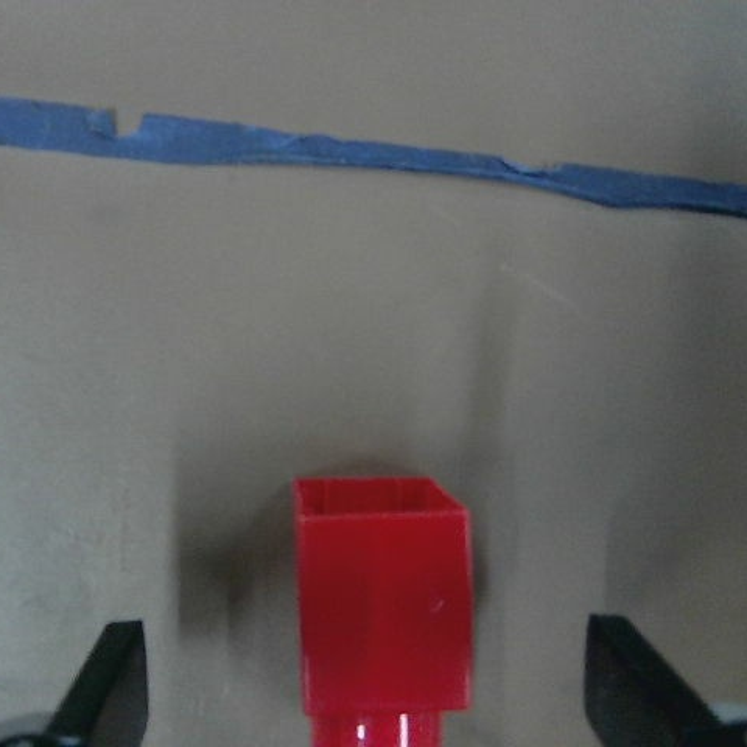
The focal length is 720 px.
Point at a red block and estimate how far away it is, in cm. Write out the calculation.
Location: (383, 540)
Endpoints: (300, 615), (470, 609)
Apparent size = sqrt((470 - 300)^2 + (615 - 609)^2) = 170 px
True size ≈ 3.0 cm
Depth = focal length * true size / apparent size = 720 * 3.0 / 170 = 12.7 cm
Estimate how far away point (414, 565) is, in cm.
12.7
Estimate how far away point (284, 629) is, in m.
0.159
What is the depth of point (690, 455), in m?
0.161
